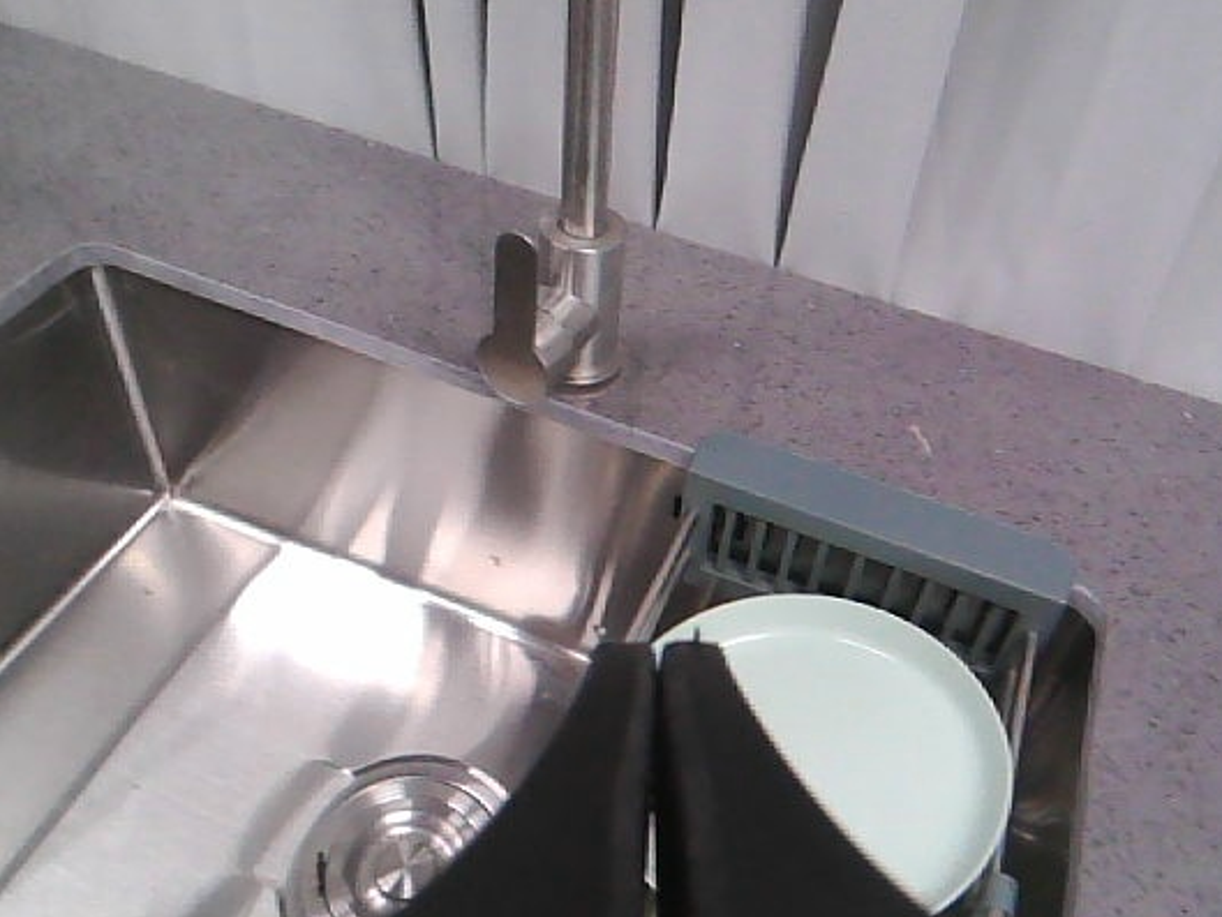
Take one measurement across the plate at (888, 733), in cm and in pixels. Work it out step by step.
Physical span ≈ 16.2 cm
Endpoints: (754, 599), (997, 842)
Apparent span = √((997 − 754)² + (842 − 599)²) = 344 px
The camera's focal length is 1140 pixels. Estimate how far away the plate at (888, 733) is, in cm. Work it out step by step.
Distance = focal length × physical span ÷ apparent span = 1140 × 16.2 ÷ 344 = 53.7 cm
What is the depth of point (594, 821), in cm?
8.1
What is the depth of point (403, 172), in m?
0.75
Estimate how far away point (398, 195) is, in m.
0.73
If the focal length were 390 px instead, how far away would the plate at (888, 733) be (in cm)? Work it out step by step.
Distance = focal length × physical span ÷ apparent span = 390 × 16.2 ÷ 344 = 18.4 cm
